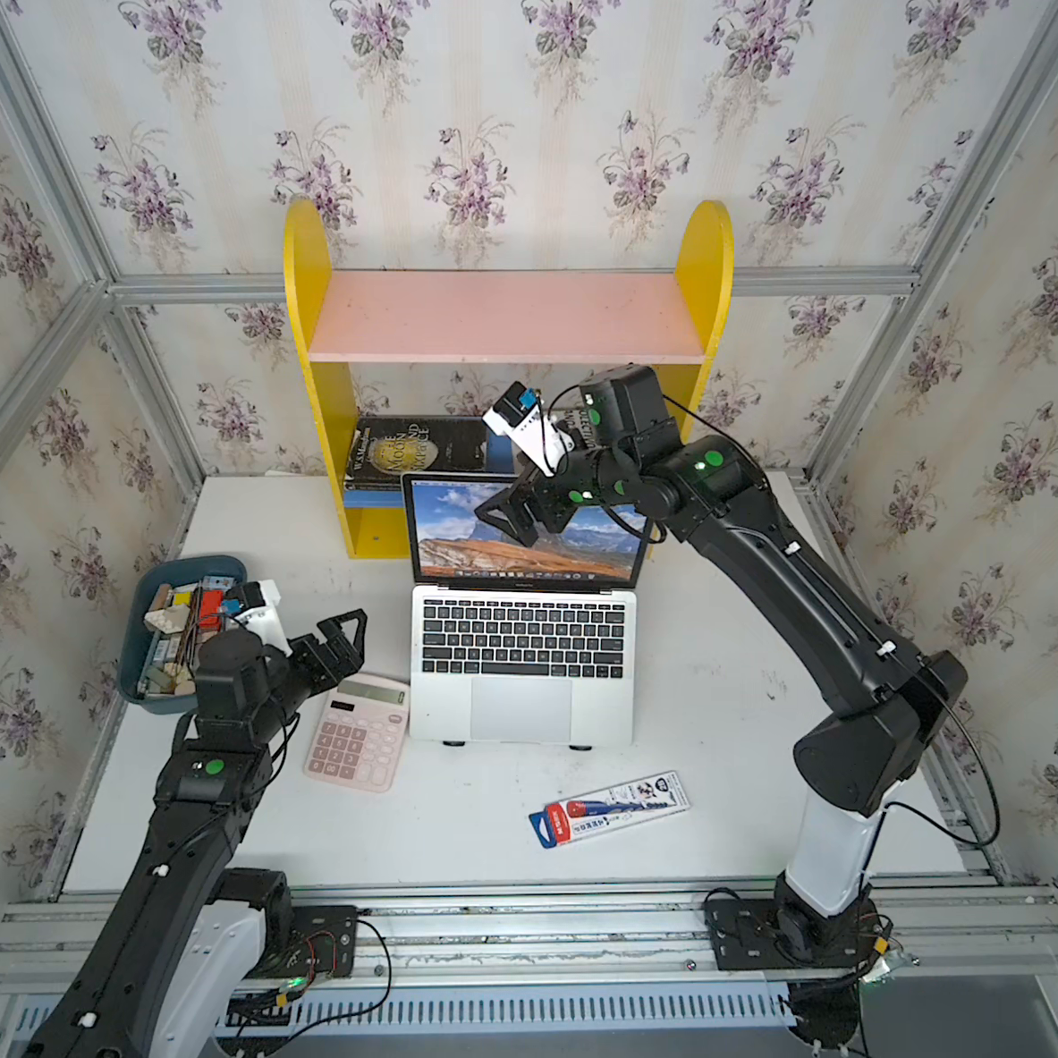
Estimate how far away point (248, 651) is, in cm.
60.1
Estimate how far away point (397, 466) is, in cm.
102.5
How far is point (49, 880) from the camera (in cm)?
83.2
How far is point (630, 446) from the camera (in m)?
0.564
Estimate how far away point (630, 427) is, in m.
0.568
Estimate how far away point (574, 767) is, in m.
0.879
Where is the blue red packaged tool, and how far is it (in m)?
(630, 803), 0.836 m
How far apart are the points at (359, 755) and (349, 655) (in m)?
0.237
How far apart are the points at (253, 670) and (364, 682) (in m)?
0.332
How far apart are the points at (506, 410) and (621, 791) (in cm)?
52.6
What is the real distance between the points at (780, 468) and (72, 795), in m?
1.300
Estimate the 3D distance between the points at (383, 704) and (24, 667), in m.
0.449
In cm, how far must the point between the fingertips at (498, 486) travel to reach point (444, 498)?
6.8
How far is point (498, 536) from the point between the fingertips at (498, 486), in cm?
9.0
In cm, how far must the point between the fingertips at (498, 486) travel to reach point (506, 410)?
13.8
